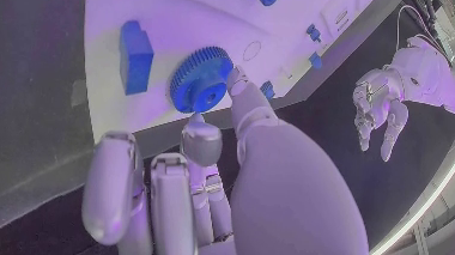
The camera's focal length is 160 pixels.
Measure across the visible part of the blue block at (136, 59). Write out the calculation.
Physical size ≈ 3.1 cm
Edges: (136, 20), (136, 93)
Size in pixels = 93 − 20 = 73 px
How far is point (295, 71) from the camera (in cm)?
30.1
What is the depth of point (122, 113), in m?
0.111
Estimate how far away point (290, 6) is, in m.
0.128
